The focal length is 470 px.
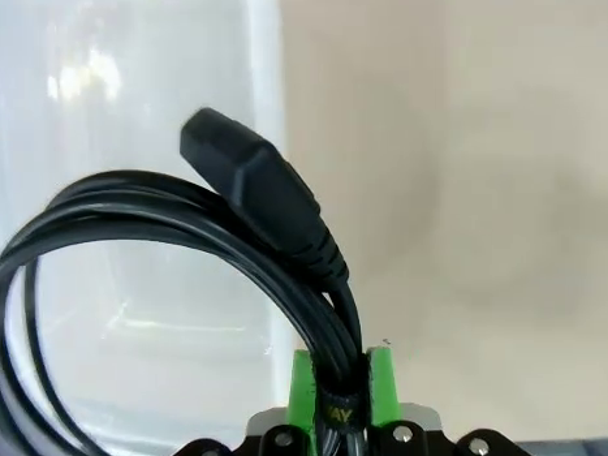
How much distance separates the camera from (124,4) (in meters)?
0.287

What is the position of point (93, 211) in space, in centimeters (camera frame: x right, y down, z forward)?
(-5.8, -0.5, 12.1)

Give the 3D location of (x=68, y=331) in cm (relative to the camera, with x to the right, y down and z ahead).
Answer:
(-19.3, 8.0, 34.4)

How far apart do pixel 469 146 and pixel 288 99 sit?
12.6cm

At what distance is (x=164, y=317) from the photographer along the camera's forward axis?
37.6cm

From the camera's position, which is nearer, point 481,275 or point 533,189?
point 533,189

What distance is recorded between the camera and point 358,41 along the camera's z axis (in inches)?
11.39

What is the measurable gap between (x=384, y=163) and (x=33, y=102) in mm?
255

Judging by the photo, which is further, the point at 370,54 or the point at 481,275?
the point at 481,275

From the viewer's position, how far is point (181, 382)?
1.310 ft

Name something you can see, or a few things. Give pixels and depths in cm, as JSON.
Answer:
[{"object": "bin", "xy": [126, 60], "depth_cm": 30.5}]

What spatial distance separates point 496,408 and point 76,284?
1.239 feet

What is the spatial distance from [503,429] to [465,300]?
0.503ft

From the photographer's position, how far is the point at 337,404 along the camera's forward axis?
0.132 m

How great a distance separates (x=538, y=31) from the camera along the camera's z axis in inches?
10.55

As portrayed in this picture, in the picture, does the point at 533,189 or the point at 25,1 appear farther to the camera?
the point at 533,189

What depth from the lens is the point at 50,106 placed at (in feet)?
1.016

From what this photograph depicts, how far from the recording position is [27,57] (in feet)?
0.918
